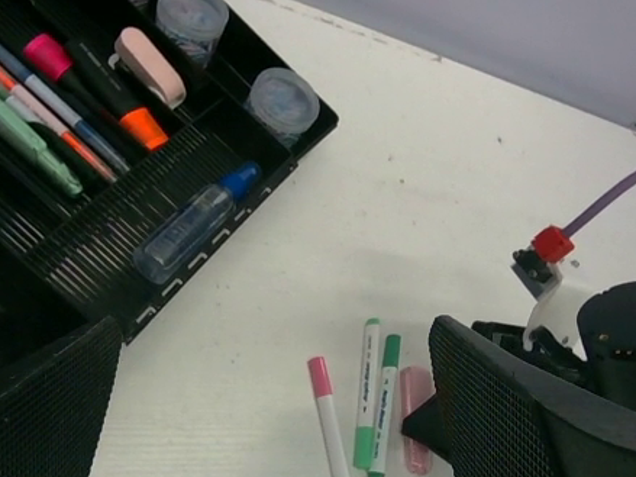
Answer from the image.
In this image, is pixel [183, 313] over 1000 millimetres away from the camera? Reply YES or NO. NO.
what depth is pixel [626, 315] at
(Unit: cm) About 28.6 centimetres.
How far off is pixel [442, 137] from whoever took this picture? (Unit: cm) About 64.6 centimetres.
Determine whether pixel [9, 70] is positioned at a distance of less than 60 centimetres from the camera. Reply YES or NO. YES.
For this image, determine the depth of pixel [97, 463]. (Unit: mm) About 336 millimetres.
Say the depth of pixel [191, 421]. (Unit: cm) About 37.5 centimetres.
